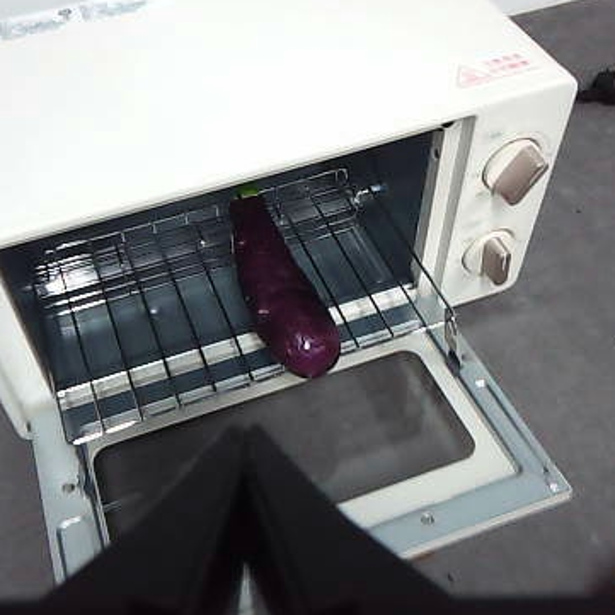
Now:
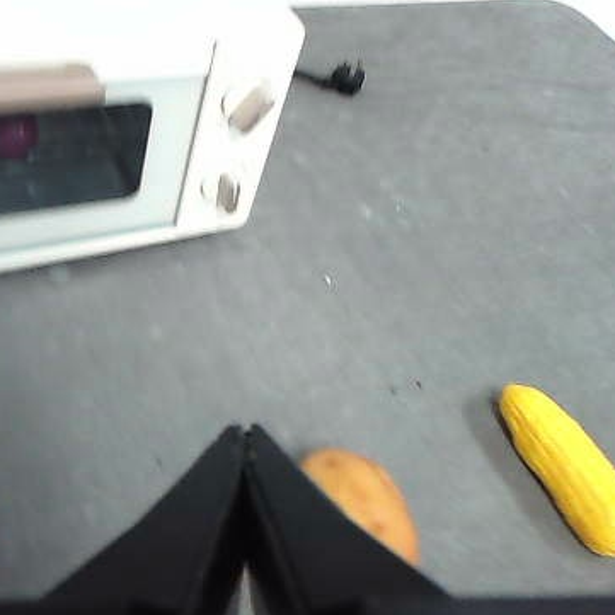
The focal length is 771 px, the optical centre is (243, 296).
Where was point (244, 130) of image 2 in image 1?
[512, 199]
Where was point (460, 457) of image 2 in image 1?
out of view
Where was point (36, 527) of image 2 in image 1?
out of view
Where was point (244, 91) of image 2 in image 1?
[508, 157]
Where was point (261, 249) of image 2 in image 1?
[536, 309]
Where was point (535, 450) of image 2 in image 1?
out of view
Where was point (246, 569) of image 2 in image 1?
on the gripper
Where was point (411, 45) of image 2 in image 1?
out of view
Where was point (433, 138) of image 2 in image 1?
out of view
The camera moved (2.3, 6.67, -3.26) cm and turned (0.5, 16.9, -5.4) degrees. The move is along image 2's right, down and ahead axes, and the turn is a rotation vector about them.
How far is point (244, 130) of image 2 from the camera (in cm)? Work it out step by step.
In image 1: (512, 199)
Lens distortion: small
Without the rotation = (512, 199) rotated by (-0.5, -16.9, 5.4) degrees = (282, 225)
Shift in y = 225 - 130 = 95 px
Pixels from centre = 225 - 296 = -71 px
Depth = (focal length * move down - pixels from centre * move ahead) / shift = (771 * 6.67 - (-71) * (-3.26)) / 95 = (5142.57 - 231.46) / 95 = 4911.11 / 95 = 51.7 cm
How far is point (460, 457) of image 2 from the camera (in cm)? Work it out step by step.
In image 1: out of view, so can't triangulate
Depth ~ 56.3 cm
